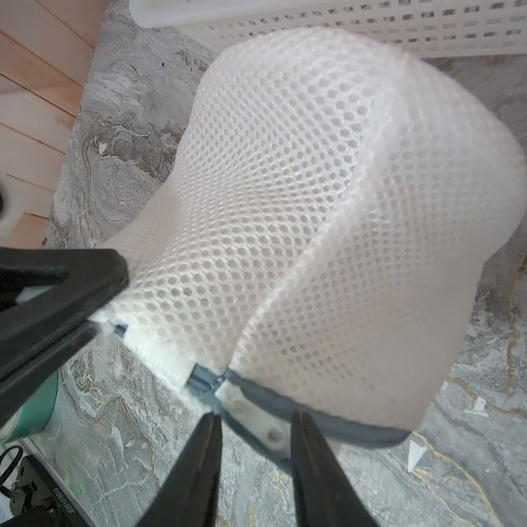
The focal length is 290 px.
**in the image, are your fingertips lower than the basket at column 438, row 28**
yes

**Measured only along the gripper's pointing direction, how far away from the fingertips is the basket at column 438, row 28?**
6.4 in

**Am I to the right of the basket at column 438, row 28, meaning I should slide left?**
no

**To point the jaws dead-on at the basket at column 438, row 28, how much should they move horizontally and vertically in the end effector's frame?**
4.4 in to the right and 5.0 in up

